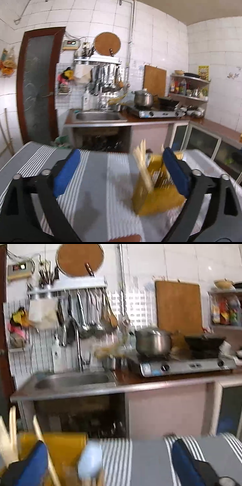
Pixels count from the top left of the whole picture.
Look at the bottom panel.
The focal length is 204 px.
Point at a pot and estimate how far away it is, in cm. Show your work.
Location: (152, 342)
Edge pixels: (136, 343), (171, 340)
Size in pixels = sqrt((171 - 136)^2 + (343 - 340)^2) = 35 px
True size ≈ 22.0 cm
Depth = focal length * true size / size in pixels = 204 * 22.0 / 35 = 128.2 cm
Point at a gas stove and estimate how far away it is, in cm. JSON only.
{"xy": [184, 365], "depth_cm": 113.7}
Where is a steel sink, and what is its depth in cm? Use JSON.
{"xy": [74, 379], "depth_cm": 125.4}
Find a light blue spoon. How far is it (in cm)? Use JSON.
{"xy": [90, 461], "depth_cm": 26.2}
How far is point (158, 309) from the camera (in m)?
1.494
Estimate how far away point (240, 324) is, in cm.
140.0
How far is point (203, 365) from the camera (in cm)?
115.1
